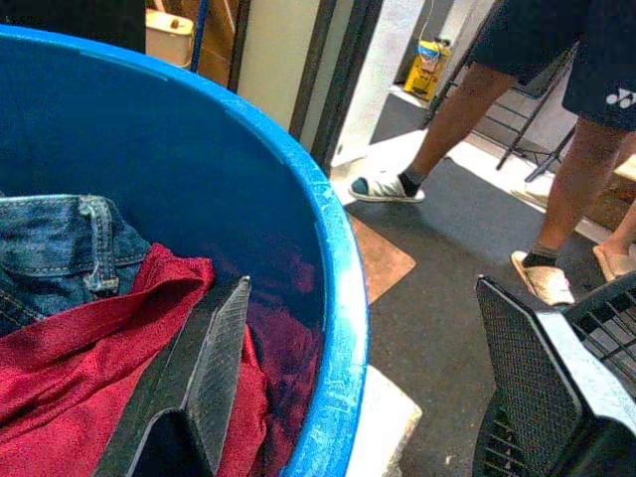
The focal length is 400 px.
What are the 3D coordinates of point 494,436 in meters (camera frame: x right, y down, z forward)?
(0.110, 0.126, 0.249)

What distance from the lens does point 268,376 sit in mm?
192

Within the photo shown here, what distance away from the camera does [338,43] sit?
94.7 centimetres

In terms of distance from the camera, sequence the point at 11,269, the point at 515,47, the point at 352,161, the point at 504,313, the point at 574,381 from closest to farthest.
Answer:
the point at 574,381
the point at 504,313
the point at 11,269
the point at 515,47
the point at 352,161

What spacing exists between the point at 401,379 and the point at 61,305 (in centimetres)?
65.1

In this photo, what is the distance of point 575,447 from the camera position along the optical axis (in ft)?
0.22

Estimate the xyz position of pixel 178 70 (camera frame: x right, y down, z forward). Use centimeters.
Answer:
(-7.8, -9.1, 22.2)

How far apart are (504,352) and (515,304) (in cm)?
1.3

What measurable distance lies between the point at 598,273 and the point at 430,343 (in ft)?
2.69

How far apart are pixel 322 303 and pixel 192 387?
0.228 ft

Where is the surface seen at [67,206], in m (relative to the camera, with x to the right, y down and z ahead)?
(-0.150, -0.017, 0.239)

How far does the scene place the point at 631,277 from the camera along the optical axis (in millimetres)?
224

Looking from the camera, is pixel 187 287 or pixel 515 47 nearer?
pixel 187 287

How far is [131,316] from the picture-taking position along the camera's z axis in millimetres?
224

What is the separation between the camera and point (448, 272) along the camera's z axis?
1.07 m

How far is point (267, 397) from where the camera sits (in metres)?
0.18

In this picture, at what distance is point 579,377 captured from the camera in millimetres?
70

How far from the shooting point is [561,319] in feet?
0.27

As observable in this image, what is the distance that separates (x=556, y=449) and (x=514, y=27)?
1.04 metres

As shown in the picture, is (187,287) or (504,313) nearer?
(504,313)

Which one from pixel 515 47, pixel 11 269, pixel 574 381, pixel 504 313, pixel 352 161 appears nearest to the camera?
pixel 574 381

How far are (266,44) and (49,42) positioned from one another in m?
0.88

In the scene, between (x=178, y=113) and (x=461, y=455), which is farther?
(x=461, y=455)
